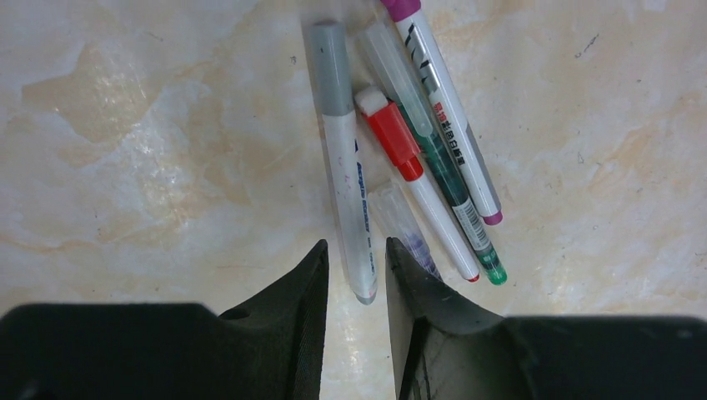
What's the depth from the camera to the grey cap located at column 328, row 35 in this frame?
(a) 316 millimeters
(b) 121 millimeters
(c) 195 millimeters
(b)
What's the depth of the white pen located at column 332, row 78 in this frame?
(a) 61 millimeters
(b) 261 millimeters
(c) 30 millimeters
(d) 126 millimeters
(d)
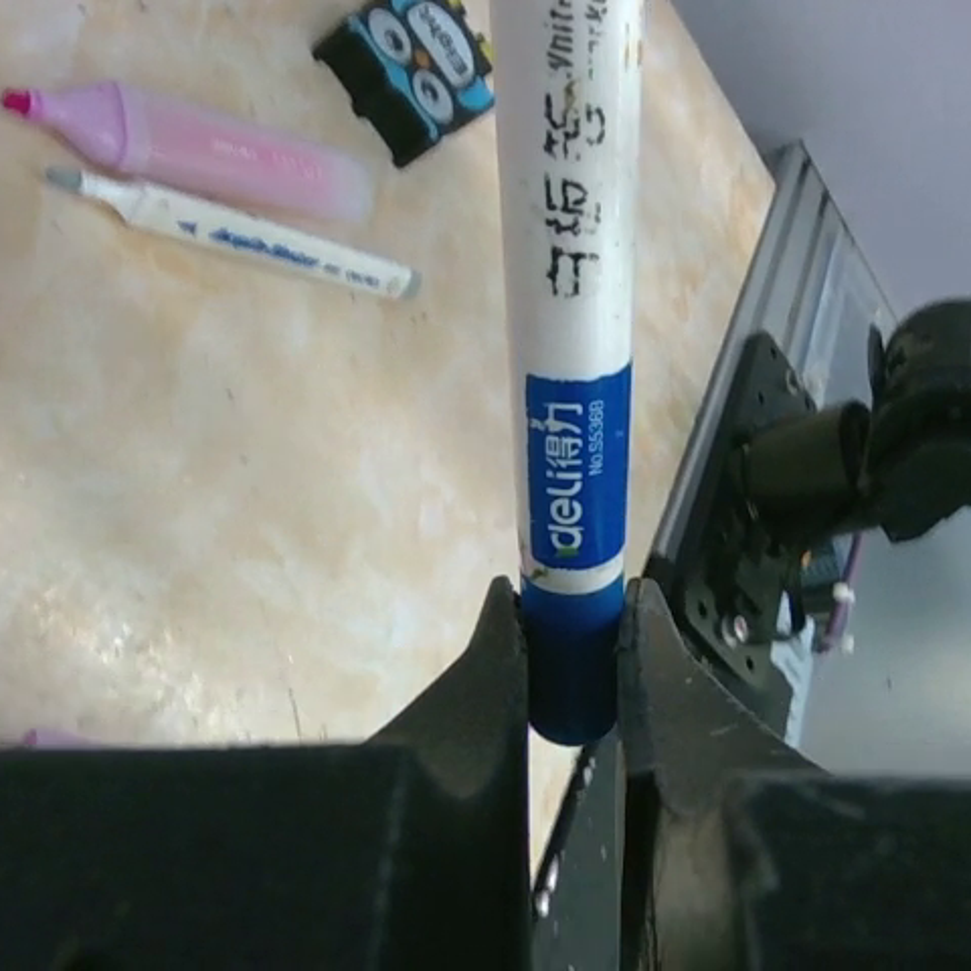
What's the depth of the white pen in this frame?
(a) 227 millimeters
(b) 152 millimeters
(a)
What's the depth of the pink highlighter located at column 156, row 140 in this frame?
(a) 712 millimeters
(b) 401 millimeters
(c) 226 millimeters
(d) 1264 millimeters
(c)
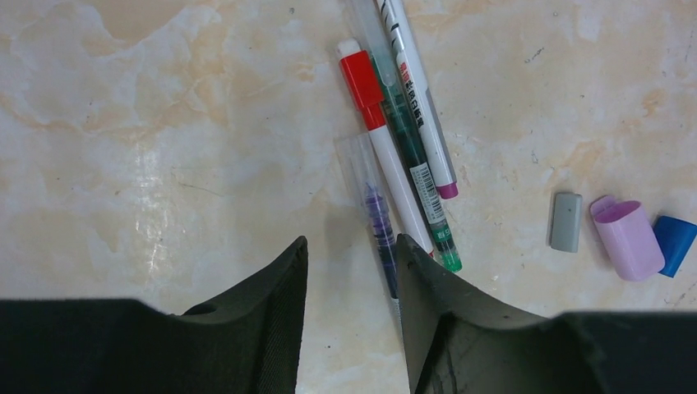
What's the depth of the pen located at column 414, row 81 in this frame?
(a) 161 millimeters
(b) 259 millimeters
(a)
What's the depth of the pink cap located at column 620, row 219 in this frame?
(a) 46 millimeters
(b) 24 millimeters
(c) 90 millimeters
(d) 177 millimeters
(d)
